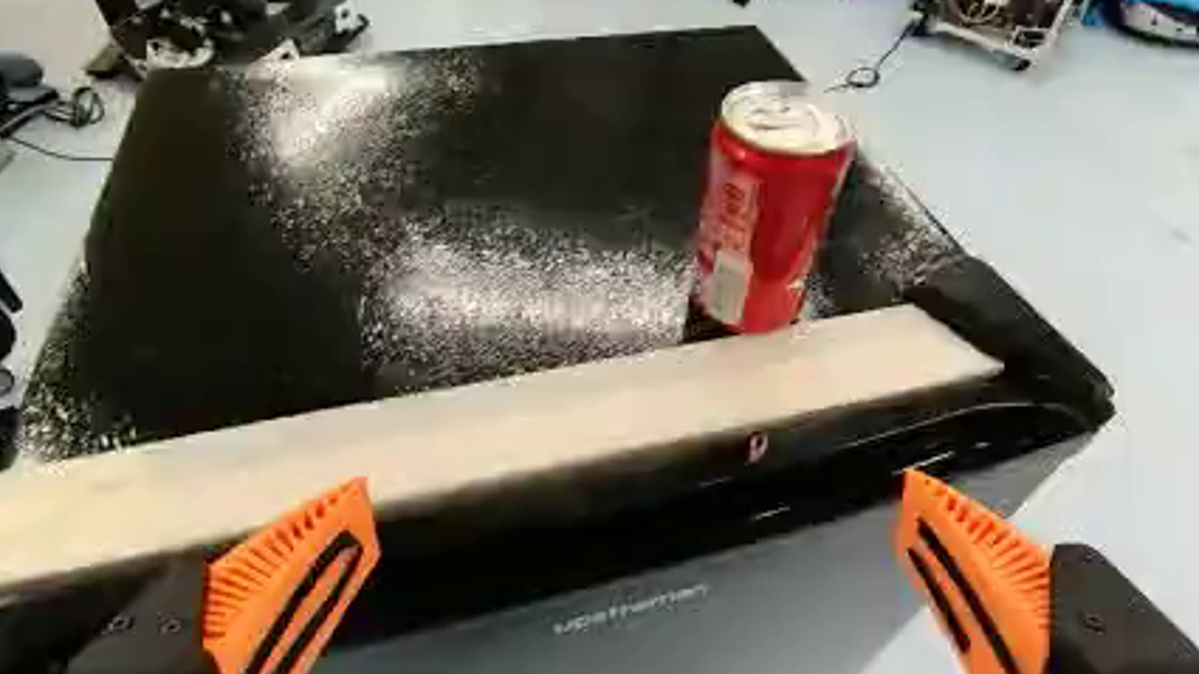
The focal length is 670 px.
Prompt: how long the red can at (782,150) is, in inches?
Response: Around 4.3 inches, longest side.

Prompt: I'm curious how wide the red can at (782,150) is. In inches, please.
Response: 2.1 inches wide.

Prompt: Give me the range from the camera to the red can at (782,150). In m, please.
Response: About 0.256 metres from the camera.

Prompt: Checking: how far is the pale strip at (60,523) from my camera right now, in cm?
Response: About 24.0 centimetres from the camera.

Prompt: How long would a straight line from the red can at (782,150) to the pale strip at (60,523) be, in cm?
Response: Somewhere around 29.7 centimetres.

